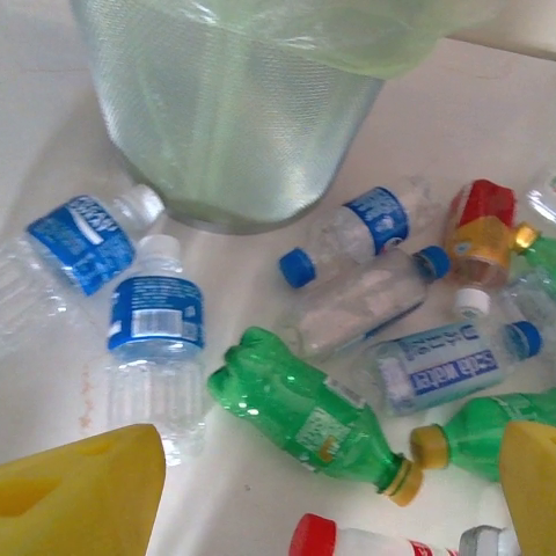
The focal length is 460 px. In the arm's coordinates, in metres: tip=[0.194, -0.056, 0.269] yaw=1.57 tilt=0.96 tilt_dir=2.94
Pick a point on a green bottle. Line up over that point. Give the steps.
Green bottle: pixel (306, 410)
Where the gripper would land: (235, 495)
Offset right in the image ≈ 0.037 m
Offset up in the image ≈ 0.048 m
Image right, in the arm's axes = (cos(yaw), sin(yaw)) = (cos(1.57), sin(1.57)) = (0.001, 1.000)
Image up, in the arm's axes = (-sin(yaw), cos(yaw)) = (-1.000, 0.001)
Move = offset right × image right + offset up × image up = 0.037 × (0.001, 1.000) + 0.048 × (-1.000, 0.001) = (-0.048, 0.037) m
Target = tip + move = (0.194, -0.056) + (-0.048, 0.037) = (0.146, -0.019) m
Distance to move = √((-0.048)² + 0.037²) = 0.061 m
Already lined up (within 0.02 m)? 0.061 ≥ 0.02, so no
